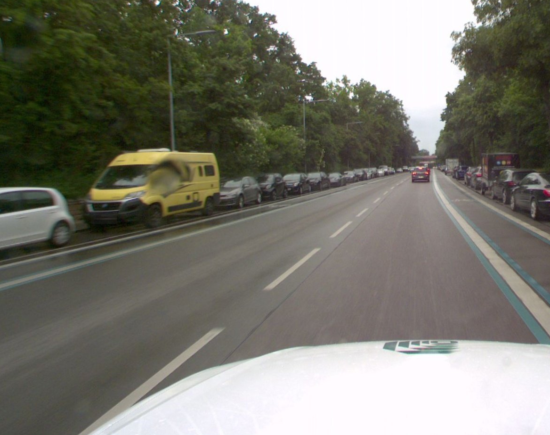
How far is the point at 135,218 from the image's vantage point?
15.7m

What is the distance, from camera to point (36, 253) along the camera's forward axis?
482 inches

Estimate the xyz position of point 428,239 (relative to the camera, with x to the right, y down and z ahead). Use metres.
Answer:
(3.20, 0.51, 9.25)

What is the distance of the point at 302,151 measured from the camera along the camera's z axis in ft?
144

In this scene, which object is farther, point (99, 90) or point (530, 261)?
point (99, 90)

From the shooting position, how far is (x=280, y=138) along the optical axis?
3763 centimetres

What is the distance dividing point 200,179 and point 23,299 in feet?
38.7

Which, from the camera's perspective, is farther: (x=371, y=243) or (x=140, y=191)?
(x=140, y=191)

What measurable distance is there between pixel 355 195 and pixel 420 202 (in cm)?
729

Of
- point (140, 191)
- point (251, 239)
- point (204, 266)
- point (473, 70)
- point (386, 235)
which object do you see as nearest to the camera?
point (204, 266)

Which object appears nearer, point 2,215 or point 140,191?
point 2,215

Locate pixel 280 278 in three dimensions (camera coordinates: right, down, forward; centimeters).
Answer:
(15, 84, 681)

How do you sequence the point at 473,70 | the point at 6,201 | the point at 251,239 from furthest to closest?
1. the point at 473,70
2. the point at 6,201
3. the point at 251,239

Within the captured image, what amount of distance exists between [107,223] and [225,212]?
5.02 meters

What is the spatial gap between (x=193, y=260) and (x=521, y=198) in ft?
33.2

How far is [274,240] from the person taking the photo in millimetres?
10952

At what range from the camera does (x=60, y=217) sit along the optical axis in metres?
13.1

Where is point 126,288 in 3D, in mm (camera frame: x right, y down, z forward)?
(-1860, 912, 7267)

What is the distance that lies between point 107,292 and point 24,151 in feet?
52.9

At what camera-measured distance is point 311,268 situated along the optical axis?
7296 mm

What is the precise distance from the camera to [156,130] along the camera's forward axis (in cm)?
2566

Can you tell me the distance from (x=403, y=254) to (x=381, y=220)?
5.01 meters

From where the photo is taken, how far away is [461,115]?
42.5 meters
